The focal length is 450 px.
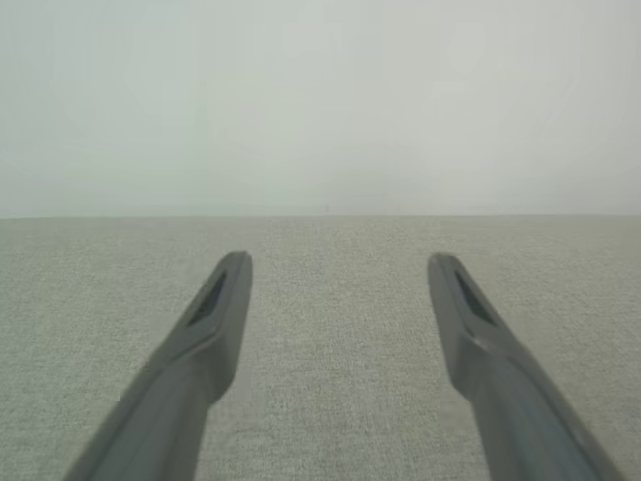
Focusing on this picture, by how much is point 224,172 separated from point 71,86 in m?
0.197

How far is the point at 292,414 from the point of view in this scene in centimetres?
21.6

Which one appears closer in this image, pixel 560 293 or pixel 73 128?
pixel 560 293

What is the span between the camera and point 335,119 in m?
0.553

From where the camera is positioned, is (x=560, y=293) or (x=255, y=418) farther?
(x=560, y=293)

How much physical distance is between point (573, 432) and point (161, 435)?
6.0 cm

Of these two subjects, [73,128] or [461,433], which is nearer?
[461,433]

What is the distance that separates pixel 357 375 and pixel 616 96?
0.582 metres

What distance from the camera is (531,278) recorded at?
0.329 metres

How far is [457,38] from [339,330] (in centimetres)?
42.2

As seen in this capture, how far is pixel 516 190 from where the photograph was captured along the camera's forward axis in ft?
2.080

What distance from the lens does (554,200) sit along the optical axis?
2.130 feet

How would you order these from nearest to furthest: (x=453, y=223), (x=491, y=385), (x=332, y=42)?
(x=491, y=385) < (x=453, y=223) < (x=332, y=42)

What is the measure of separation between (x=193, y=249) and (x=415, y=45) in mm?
365

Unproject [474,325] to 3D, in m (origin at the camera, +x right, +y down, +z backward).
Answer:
(0.029, 0.016, -0.083)

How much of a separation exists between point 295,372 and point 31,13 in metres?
0.484

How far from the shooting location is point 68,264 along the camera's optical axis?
32.9cm

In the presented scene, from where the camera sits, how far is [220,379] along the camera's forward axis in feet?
0.287

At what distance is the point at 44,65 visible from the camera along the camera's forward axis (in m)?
0.484

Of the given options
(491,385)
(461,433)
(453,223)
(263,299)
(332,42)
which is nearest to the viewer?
(491,385)

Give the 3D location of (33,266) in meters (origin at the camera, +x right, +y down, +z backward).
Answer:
(-0.210, 0.019, -0.327)

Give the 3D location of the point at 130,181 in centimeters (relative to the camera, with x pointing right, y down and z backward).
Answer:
(-23.8, -7.6, -56.0)

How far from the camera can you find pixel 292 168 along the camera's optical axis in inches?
22.71
